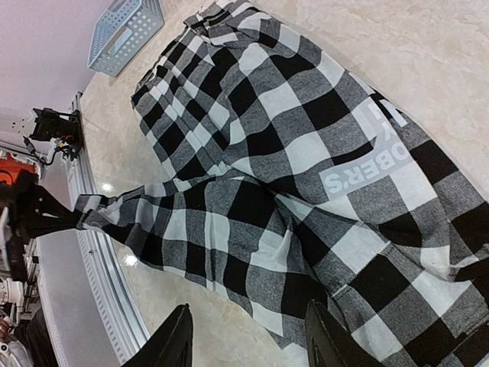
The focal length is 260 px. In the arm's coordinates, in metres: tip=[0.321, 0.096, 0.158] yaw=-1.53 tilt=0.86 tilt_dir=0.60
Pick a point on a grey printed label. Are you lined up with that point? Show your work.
Grey printed label: pixel (390, 154)
Where the gripper would land if lowered straight down: (334, 276)
Offset right in the image ≈ 0.061 m
Offset up in the image ≈ 0.095 m
Image right, in the arm's axes = (cos(yaw), sin(yaw)) = (cos(-1.53), sin(-1.53)) = (0.041, -0.999)
Image up, in the arm's axes = (-sin(yaw), cos(yaw)) = (0.999, 0.041)
Move = offset right · image right + offset up · image up = 0.061 · (0.041, -0.999) + 0.095 · (0.999, 0.041) = (0.097, -0.057) m
Goal = tip + move = (0.321, 0.096) + (0.097, -0.057) = (0.418, 0.039) m
Length of the move = √(0.097² + (-0.057)²) = 0.113 m
Lined up (within 0.02 m)? 0.113 ≥ 0.02, so no
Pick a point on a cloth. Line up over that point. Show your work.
Cloth: pixel (308, 193)
Where the gripper would land if lowered straight down: (334, 276)
Offset right in the image ≈ -0.013 m
Offset up in the image ≈ 0.075 m
Image right, in the arm's axes = (cos(yaw), sin(yaw)) = (cos(-1.53), sin(-1.53)) = (0.041, -0.999)
Image up, in the arm's axes = (-sin(yaw), cos(yaw)) = (0.999, 0.041)
Move = offset right · image right + offset up · image up = -0.013 · (0.041, -0.999) + 0.075 · (0.999, 0.041) = (0.074, 0.016) m
Goal = tip + move = (0.321, 0.096) + (0.074, 0.016) = (0.395, 0.112) m
Length of the move = √(0.074² + 0.016²) = 0.076 m
Lined up to begin with (within 0.02 m)? 0.076 ≥ 0.02, so no
